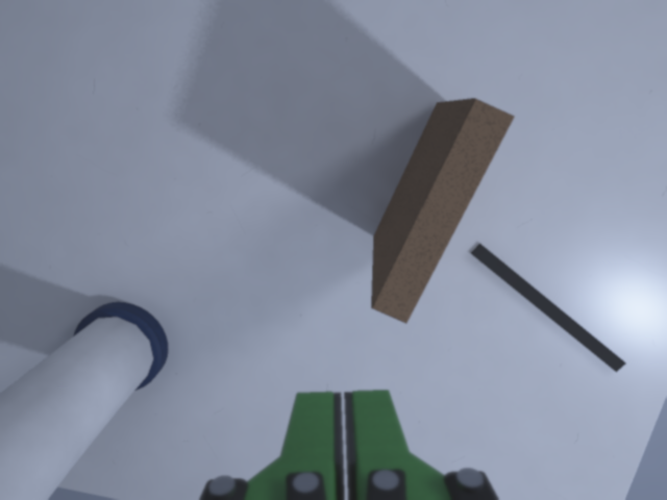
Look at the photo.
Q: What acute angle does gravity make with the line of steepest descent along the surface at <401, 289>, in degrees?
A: roughly 90 deg
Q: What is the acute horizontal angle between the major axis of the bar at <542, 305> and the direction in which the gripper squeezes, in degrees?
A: roughly 40 deg
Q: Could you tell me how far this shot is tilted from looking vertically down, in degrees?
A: roughly 16 deg
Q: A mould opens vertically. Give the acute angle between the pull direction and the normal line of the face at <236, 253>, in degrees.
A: roughly 0 deg
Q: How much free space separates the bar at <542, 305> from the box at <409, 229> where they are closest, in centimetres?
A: roughly 6.3 centimeters
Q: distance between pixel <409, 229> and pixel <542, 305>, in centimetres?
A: roughly 24.2 centimeters
